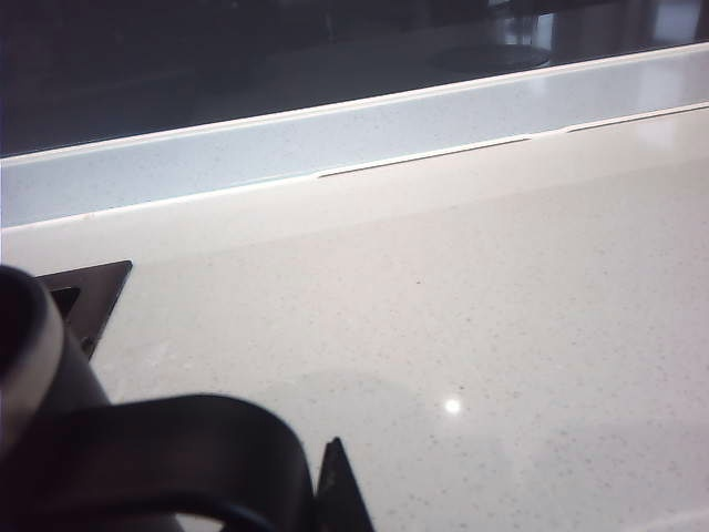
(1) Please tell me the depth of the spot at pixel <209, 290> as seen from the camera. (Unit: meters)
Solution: 0.300
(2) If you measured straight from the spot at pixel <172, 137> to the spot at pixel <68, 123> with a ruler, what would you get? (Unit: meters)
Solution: 0.084
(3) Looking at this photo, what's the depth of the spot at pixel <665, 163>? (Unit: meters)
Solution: 0.389
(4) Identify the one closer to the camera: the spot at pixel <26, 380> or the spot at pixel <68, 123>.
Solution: spot at pixel <26, 380>
